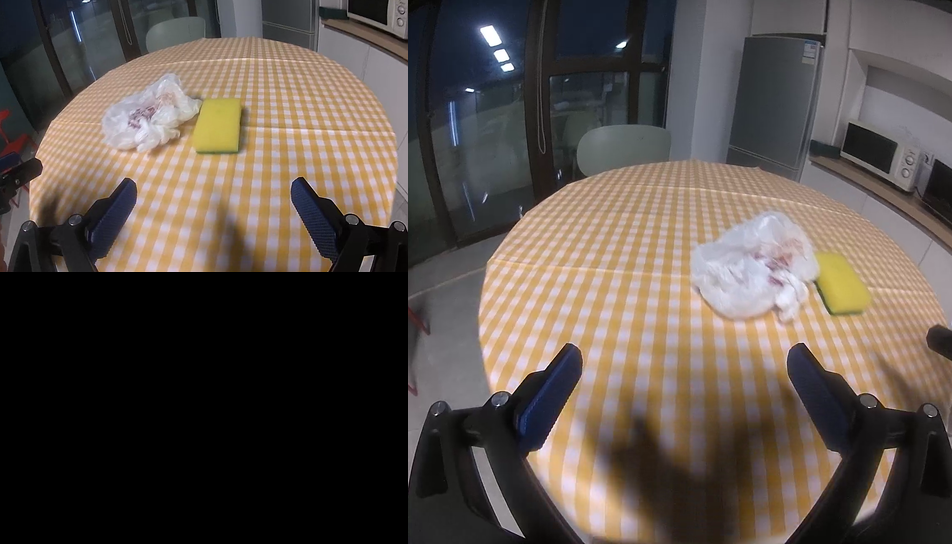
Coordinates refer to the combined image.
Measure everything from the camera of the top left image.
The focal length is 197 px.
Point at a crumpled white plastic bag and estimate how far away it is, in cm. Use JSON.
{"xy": [148, 119], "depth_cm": 25.2}
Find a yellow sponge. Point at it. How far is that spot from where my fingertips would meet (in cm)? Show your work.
Where the fingertips would meet: pixel (215, 180), depth: about 12.9 cm
Yellow sponge: pixel (219, 125), depth: about 24.9 cm
Ahead = object depth - fingertip depth = 24.9 - 12.9 = 12.0 cm
Right of the fingertips: about 0.6 cm
Down from the fingertips: about -3.8 cm
Total distance = sqrt(ahead^2 + right^2 + down^2) = sqrt(12.0^2 + 0.6^2 + (-3.8)^2) = 12.6 cm
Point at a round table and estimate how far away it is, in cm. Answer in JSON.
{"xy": [310, 103], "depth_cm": 30.5}
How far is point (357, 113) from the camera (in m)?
0.268
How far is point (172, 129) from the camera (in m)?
0.264
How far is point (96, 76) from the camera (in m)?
1.821
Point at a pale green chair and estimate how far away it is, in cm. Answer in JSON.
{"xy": [176, 29], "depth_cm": 116.6}
